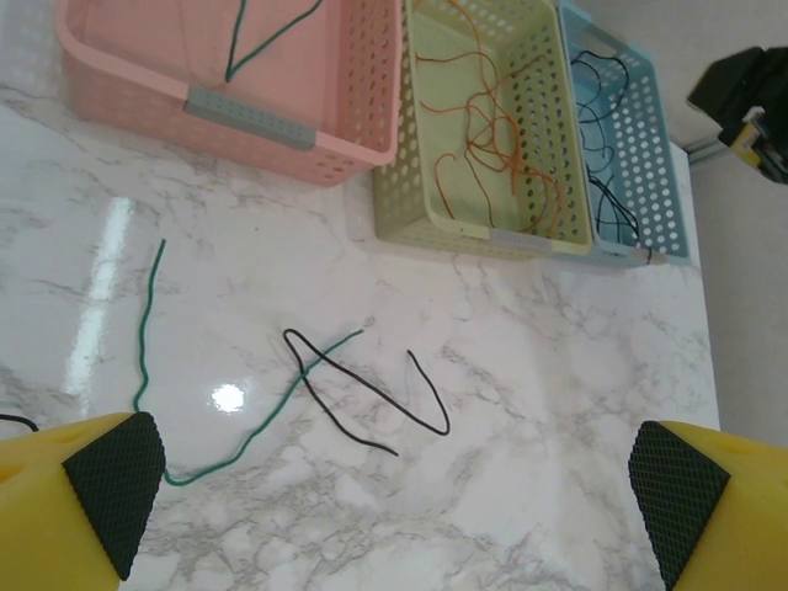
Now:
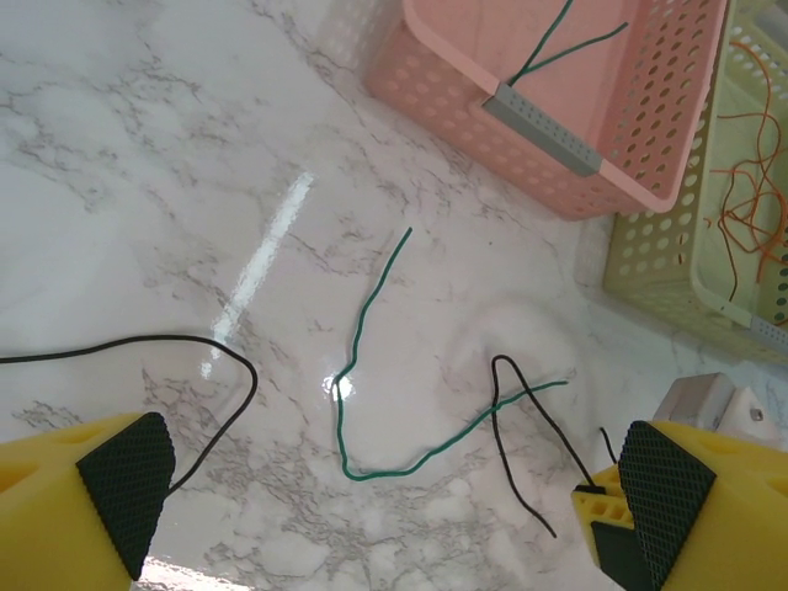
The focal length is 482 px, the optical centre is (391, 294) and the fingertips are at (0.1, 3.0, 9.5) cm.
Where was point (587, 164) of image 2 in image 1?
[303, 140]
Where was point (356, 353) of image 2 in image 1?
[146, 371]
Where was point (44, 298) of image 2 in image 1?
out of view
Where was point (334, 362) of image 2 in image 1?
[126, 387]
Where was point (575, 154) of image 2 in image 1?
[287, 134]
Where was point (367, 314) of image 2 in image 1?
[146, 331]
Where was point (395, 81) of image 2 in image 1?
[98, 102]
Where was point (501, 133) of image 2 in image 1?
[220, 129]
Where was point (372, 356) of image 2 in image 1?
[165, 368]
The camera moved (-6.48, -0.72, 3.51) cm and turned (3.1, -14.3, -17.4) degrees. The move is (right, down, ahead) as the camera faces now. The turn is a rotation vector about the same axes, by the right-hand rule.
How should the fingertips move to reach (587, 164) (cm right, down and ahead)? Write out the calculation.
In image 1: (303, 140)
Lens distortion: small
With the camera's turn undone = (303, 140) rotated by (-3.1, 14.3, 17.4) degrees = (468, 168)
Shift in x = 468 - 587 = -119 px
Pixels from centre = 468 - 391 = 77 px
Depth = (focal length × move right - pixels from centre × move ahead) / shift = (482 × (-6.48) - 77 × 3.51) / (-119) = (-3123.36 - 270.27) / (-119) = -3393.63 / (-119) = 28.5 cm
Right of the camera ≈ 11.7 cm
Down from the camera ≈ -7.8 cm
Offset = (right, down, depth) - fingertips = (11.7, -7.8, 28.5) - (0.1, 3.0, 9.5) = (11.6, -10.8, 19.0) cm
Is that point where the fingertips would close? no
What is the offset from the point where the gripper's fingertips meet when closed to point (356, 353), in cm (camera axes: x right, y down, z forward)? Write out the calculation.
In image 1: (146, 371)
Lens distortion: small
With the camera's turn undone = (146, 371) rotated by (-3.1, 14.3, 17.4) degrees = (266, 336)
Shift in x = 266 - 356 = -90 px
Pixels from centre = 266 - 391 = -125 px
Depth = (focal length × move right - pixels from centre × move ahead) / shift = (482 × (-6.48) - (-125) × 3.51) / (-90) = (-3123.36 - (-438.75)) / (-90) = -2684.61 / (-90) = 29.8 cm
Right of the camera = (x - centre x) × depth / focal length = (356 - 391) × 29.8 / 482 = -2.2 cm
Down from the camera = (y - centre y) × depth / focal length = (353 - 294) × 29.8 / 482 = 3.6 cm
Offset = (right, down, depth) - fingertips = (-2.2, 3.6, 29.8) - (0.1, 3.0, 9.5) = (-2.3, 0.6, 20.3) cm
Is that point where the fingertips would close? no
